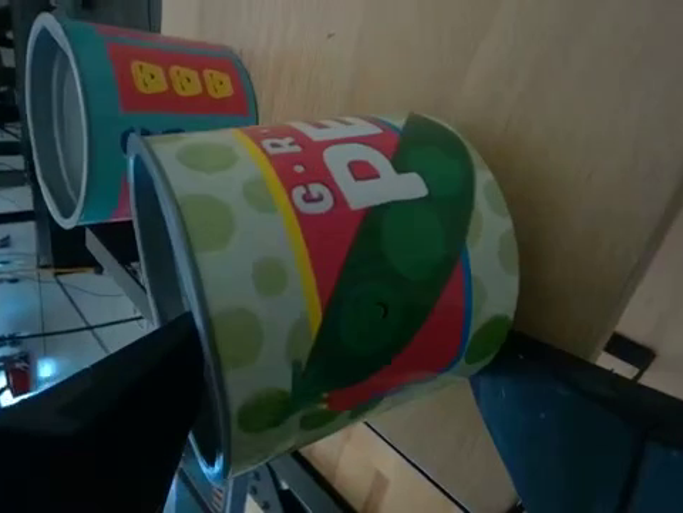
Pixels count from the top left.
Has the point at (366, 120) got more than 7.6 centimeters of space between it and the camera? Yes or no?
Yes.
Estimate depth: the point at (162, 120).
It's 13.3 centimeters away.
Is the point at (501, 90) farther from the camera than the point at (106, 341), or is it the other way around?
The point at (106, 341).
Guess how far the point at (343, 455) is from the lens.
That's 38.3 centimeters.
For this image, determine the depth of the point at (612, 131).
About 8.8 centimeters from the camera.
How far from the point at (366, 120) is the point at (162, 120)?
Estimated: 7.0 centimeters.
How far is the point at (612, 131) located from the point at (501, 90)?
2.4 centimeters or so.
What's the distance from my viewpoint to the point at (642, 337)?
Looks like 22.5 centimeters.
